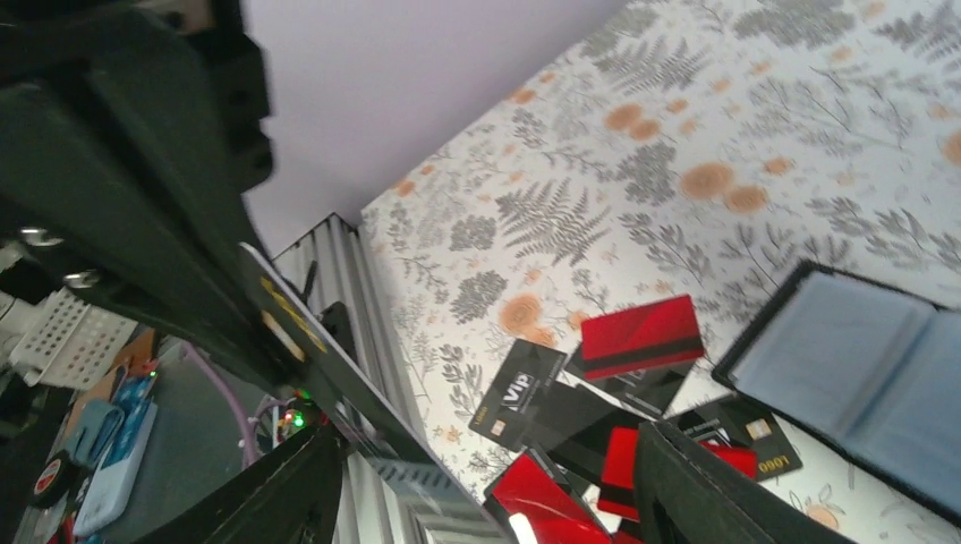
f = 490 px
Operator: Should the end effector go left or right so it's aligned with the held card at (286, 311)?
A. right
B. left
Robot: B.
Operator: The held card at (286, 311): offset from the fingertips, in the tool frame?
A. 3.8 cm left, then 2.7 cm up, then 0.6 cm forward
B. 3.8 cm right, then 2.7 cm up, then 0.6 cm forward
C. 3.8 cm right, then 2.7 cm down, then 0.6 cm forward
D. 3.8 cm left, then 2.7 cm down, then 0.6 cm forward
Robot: A.
